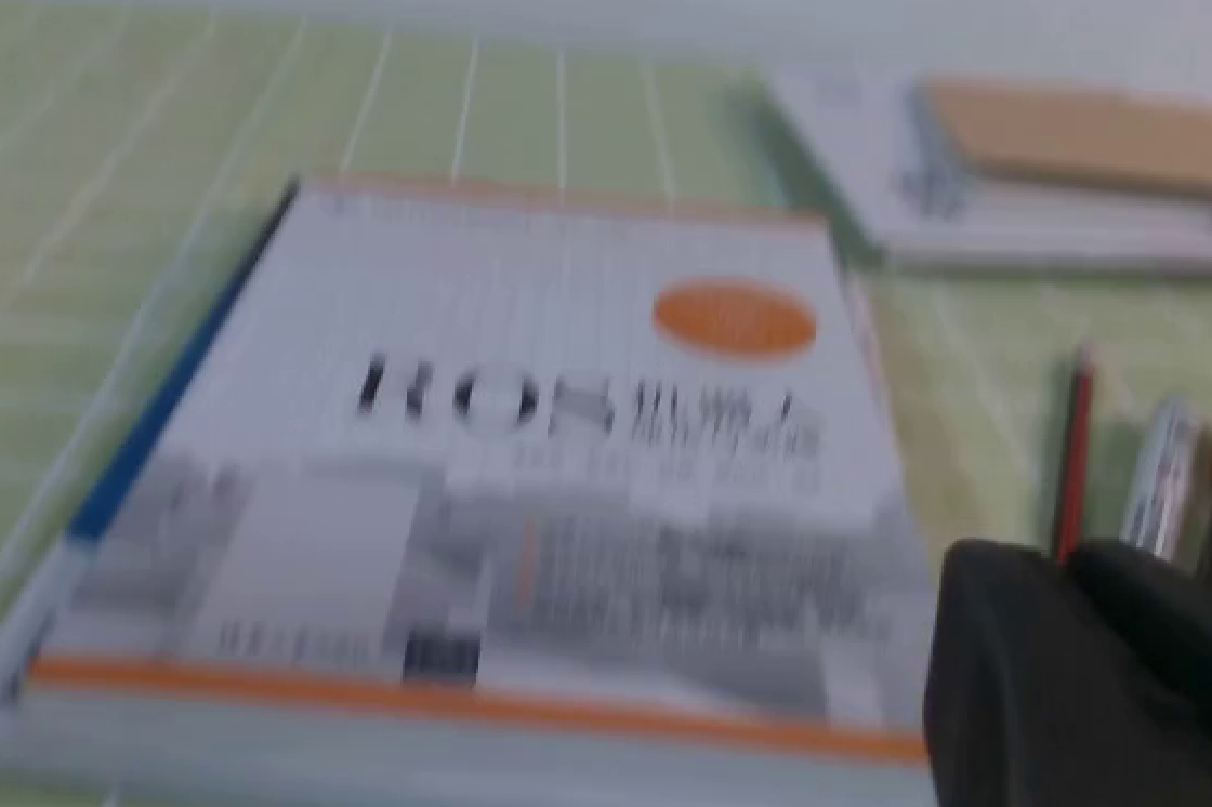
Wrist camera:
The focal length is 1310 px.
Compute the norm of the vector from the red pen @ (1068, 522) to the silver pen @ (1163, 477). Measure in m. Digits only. 0.033
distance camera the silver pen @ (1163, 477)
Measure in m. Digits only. 0.384
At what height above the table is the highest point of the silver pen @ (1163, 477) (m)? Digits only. 0.015
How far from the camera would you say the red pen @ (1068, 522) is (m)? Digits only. 0.377
